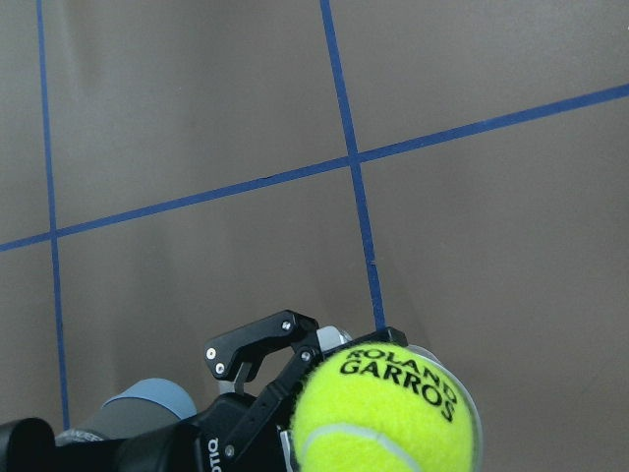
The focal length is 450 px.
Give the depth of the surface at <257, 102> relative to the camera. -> 49.2 cm
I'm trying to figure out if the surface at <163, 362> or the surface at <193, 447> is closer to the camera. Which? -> The surface at <193, 447>
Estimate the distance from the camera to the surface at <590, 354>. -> 36.7 cm
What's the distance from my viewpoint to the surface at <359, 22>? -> 45.9 cm
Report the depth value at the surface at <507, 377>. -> 38.6 cm
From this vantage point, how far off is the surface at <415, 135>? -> 43.0 cm
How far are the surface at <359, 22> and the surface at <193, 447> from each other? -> 40.9 cm
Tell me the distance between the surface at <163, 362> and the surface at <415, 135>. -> 36.3 cm
